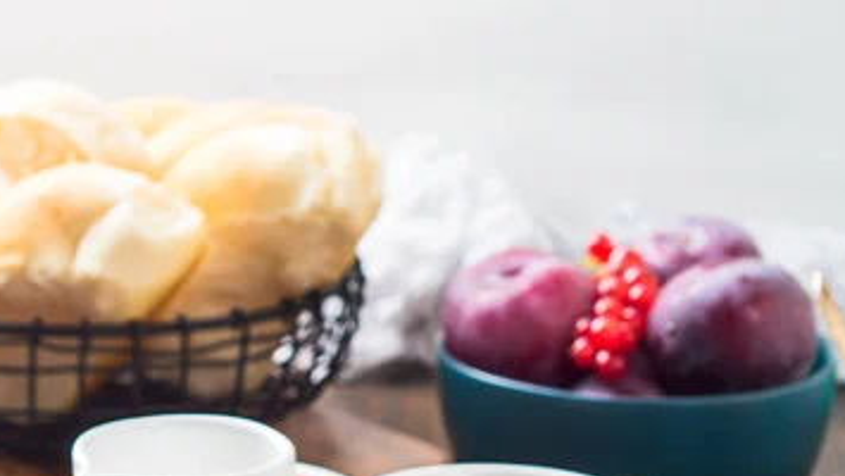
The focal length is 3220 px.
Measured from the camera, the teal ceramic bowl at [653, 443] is 45.8 inches away.
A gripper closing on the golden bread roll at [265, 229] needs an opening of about 3.0 inches.
